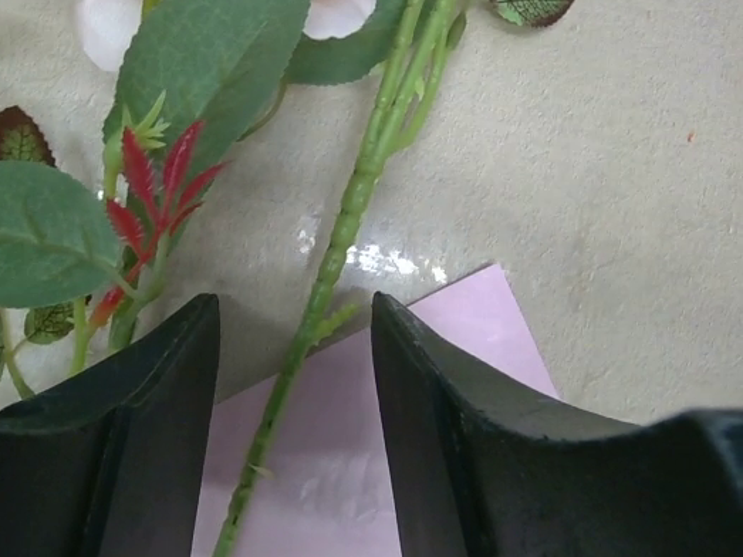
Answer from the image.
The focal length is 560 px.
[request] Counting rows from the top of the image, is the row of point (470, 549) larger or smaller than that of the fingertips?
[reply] larger
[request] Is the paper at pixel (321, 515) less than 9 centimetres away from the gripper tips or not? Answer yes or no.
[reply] yes
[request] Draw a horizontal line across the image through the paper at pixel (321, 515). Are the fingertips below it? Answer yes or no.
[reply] no
